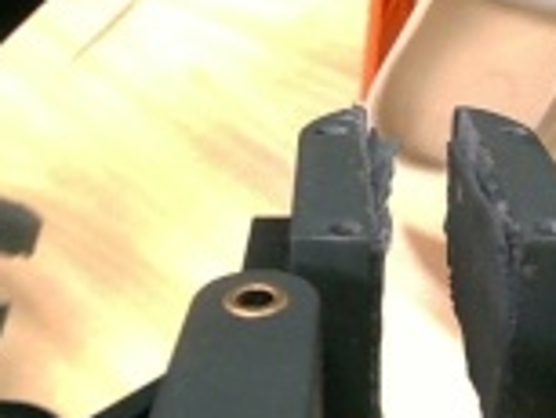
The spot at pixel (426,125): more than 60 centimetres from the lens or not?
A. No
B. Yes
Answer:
A.
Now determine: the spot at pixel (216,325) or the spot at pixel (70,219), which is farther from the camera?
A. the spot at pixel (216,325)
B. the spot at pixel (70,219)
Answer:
B.
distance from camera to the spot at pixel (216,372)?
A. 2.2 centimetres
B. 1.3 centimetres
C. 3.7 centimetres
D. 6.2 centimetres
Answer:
D.
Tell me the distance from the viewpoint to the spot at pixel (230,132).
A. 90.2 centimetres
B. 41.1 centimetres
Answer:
B.
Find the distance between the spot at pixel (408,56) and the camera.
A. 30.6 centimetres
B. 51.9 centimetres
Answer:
A.
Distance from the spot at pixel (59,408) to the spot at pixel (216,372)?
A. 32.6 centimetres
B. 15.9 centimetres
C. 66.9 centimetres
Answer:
A.
